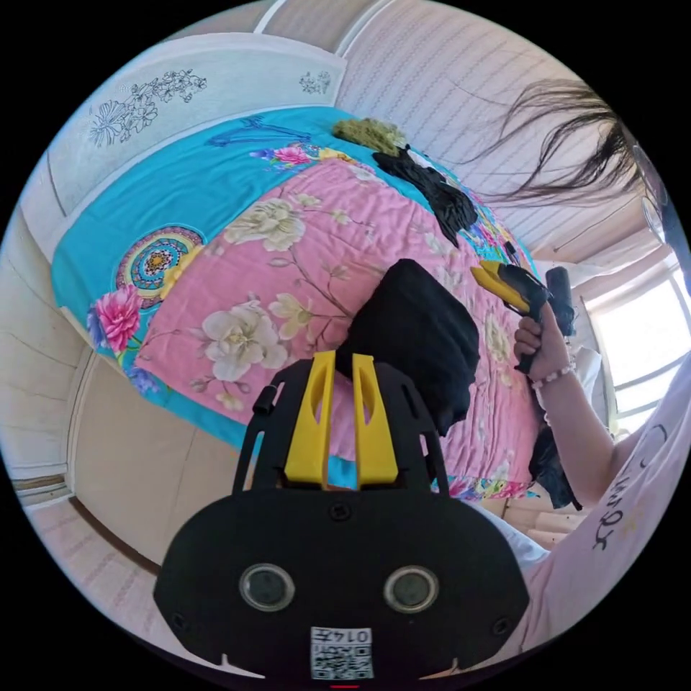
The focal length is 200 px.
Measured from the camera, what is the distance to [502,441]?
502mm

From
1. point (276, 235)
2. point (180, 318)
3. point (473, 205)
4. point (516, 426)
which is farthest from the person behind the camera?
point (473, 205)

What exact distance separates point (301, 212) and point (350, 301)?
28.5 cm

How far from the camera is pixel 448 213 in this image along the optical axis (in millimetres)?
757

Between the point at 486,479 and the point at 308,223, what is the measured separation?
868mm

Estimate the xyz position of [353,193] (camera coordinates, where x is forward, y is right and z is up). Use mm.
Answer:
(539, 17, 514)

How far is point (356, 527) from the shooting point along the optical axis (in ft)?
0.137

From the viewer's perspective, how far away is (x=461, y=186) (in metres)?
1.184

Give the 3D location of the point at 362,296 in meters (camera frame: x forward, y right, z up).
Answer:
(0.419, 0.029, 0.117)

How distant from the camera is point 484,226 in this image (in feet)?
3.304

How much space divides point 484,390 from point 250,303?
0.643 metres

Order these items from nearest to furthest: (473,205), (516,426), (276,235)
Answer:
(276,235), (516,426), (473,205)

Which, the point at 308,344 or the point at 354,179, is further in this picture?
the point at 354,179

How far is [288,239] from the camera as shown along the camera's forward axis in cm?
39.9

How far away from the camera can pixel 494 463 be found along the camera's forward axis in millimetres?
471

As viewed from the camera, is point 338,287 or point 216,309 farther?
point 338,287

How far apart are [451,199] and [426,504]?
125.7 centimetres

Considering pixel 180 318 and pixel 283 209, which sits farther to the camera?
pixel 283 209

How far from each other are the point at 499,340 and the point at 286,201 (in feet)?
2.756

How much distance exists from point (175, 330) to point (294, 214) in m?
0.382

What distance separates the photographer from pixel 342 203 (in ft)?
1.647

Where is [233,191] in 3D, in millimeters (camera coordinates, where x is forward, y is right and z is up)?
(386, -306, 427)

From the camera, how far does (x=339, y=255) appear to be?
43.7 cm
